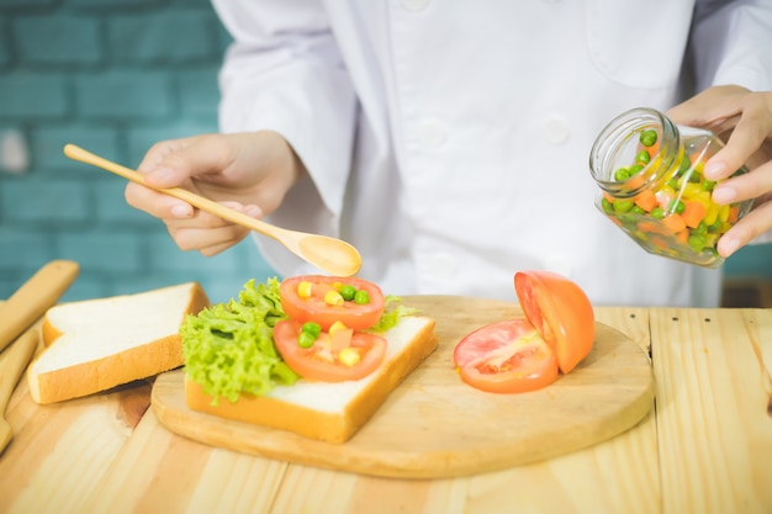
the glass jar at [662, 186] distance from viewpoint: 0.764m
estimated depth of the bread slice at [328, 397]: 0.751m
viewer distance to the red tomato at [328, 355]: 0.774m
